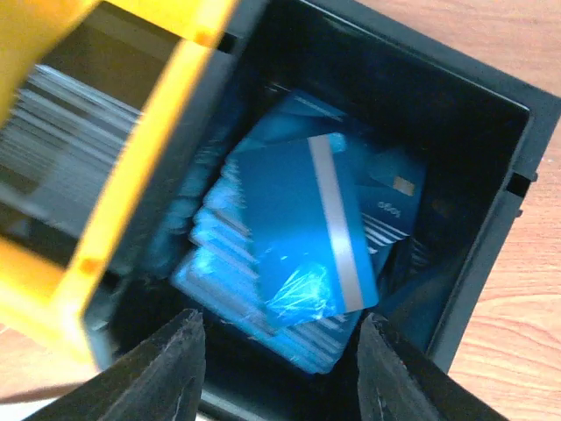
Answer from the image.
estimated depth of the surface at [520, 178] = 0.119 m
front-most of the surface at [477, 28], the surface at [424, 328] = The surface at [424, 328]
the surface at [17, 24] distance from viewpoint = 0.163 m
